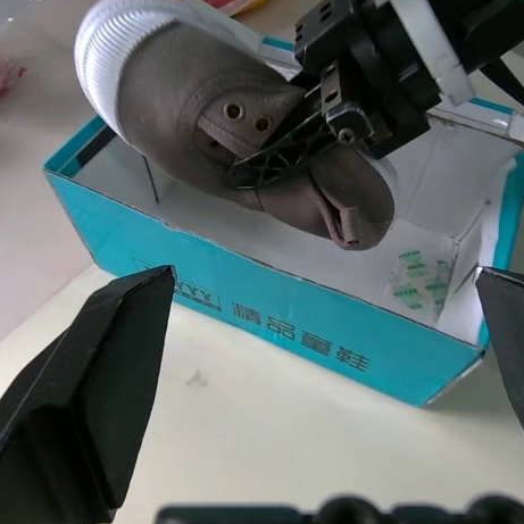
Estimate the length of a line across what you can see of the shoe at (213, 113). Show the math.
Physical size: about 14.9 cm
Opposite edges: (87, 16), (378, 241)
Apparent size = sqrt((378 - 87)^2 + (241 - 16)^2) = 368 px
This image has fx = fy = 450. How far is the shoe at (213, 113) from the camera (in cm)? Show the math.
Depth = focal length * physical size / apparent size = 450 * 14.9 / 368 = 18.2 cm
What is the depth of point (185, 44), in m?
0.165
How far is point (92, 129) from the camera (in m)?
0.244
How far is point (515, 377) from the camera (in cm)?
8.7
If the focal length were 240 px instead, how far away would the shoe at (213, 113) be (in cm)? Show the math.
Depth = focal length * physical size / apparent size = 240 * 14.9 / 368 = 9.7 cm
